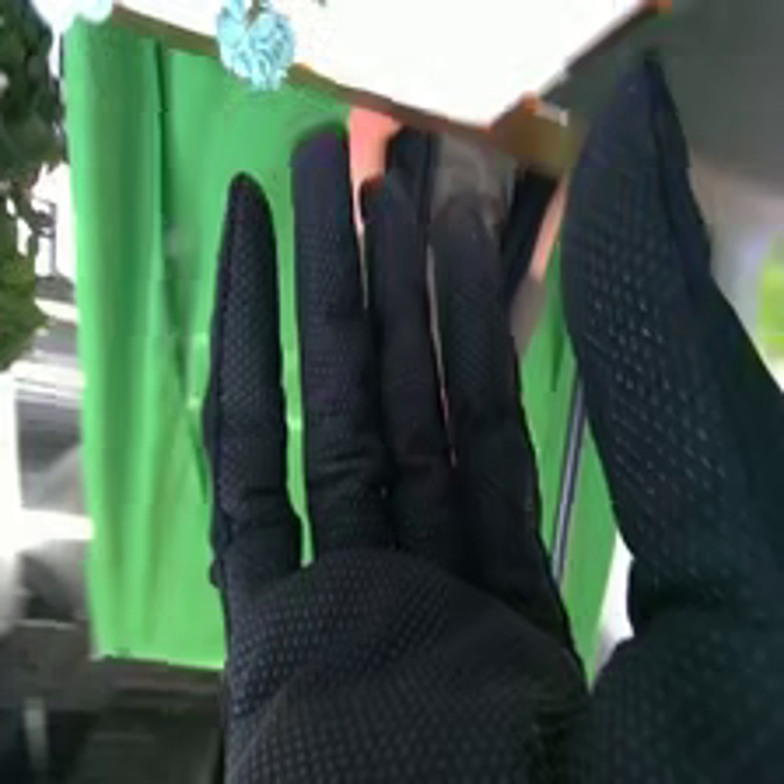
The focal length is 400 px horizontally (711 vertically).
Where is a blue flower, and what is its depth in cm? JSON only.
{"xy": [260, 43], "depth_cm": 21.9}
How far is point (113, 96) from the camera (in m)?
1.17
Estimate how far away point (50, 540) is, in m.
2.97
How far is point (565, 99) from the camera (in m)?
0.25
